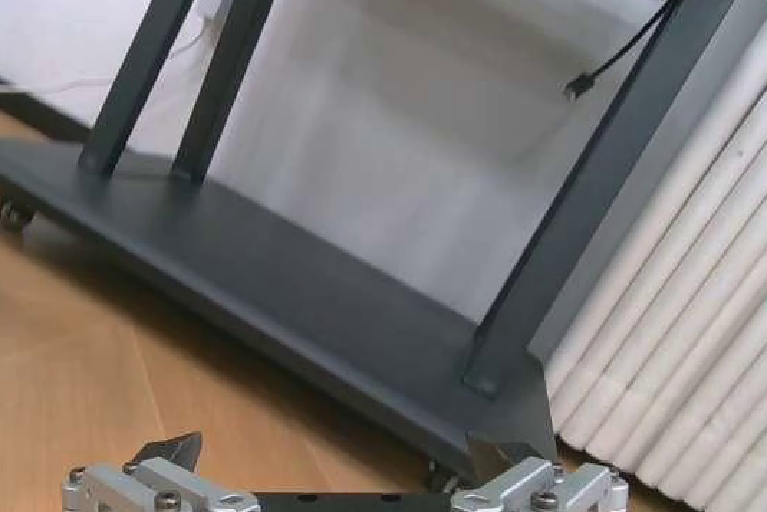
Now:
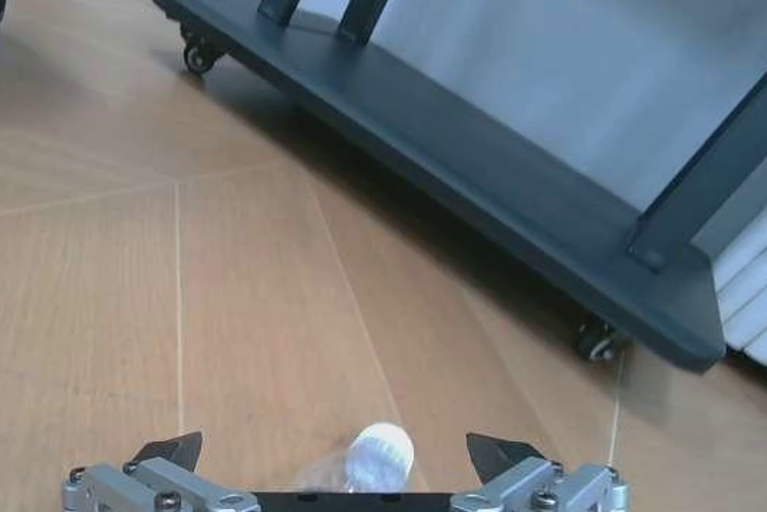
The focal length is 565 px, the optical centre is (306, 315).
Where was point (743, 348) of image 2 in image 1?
[584, 448]
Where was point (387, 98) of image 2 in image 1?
[218, 245]
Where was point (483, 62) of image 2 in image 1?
[317, 192]
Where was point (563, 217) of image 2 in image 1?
[400, 354]
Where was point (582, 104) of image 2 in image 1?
[411, 227]
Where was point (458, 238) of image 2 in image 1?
[305, 378]
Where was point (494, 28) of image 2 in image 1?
[324, 162]
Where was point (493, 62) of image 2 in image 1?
[327, 192]
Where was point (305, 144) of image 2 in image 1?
[137, 296]
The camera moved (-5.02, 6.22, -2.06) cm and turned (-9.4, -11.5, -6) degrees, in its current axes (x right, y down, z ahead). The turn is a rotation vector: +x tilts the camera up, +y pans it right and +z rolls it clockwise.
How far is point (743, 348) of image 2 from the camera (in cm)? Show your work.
Match in image 1: (584, 448)
Lens distortion: small
Corrected for the turn = (584, 448) rotated by (9.4, 11.5, 6) degrees = (718, 401)
Shift in y = 401 - 348 = 53 px
Pixels from centre = 401 - 315 = 86 px
Depth = (focal length × move down - pixels from centre × move ahead) / shift = (565 × 6.22 - 86 × (-2.06)) / 53 = (3514.3 - (-177.16)) / 53 = 3691.46 / 53 = 69.7 cm
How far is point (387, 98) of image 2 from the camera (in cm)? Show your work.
Match in image 1: (218, 245)
Lens distortion: small
Corrected for the turn = (218, 245) rotated by (9.4, 11.5, 6) degrees = (344, 146)
Shift in y = 146 - 98 = 48 px
Pixels from centre = 146 - 315 = -169 px
Depth = (focal length × move down - pixels from centre × move ahead) / shift = (565 × 6.22 - (-169) × (-2.06)) / 48 = (3514.3 - 348.14) / 48 = 3166.16 / 48 = 66.0 cm
